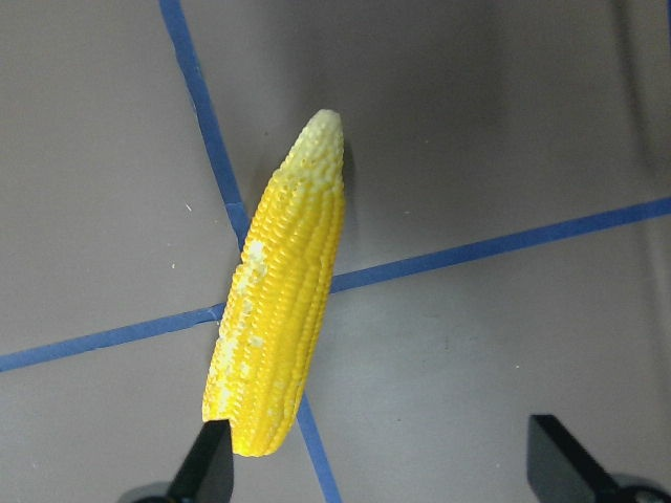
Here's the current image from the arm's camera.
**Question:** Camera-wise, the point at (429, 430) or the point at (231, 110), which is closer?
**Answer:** The point at (231, 110)

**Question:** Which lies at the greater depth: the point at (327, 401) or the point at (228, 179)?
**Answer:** The point at (327, 401)

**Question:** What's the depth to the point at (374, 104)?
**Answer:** 249 millimetres

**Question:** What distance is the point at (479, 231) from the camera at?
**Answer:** 269 millimetres

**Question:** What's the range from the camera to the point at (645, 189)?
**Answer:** 262 millimetres

